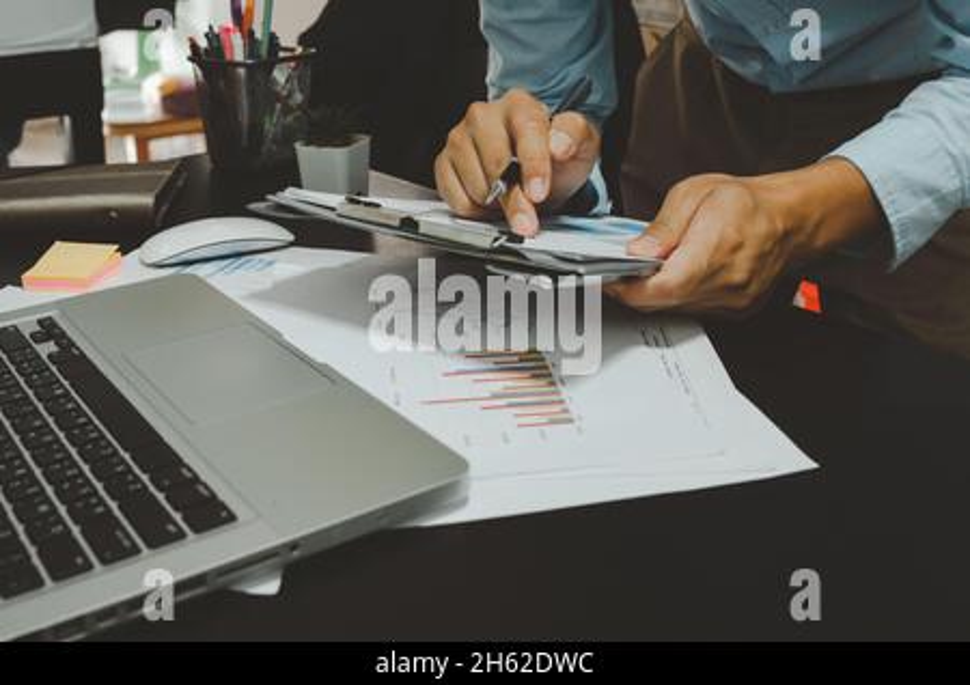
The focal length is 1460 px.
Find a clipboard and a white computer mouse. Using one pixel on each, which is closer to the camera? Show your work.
Clipboard: at (451, 238), depth ≈ 87.7 cm
White computer mouse: at (212, 240), depth ≈ 103.5 cm
Comparison: 87.7 < 103.5
Closer: clipboard
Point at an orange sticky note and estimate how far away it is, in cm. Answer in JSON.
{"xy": [72, 268], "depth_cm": 101.2}
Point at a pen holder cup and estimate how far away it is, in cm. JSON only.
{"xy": [255, 108], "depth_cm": 122.0}
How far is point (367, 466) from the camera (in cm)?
75.5
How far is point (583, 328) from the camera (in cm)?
93.4
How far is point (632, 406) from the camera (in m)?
0.846
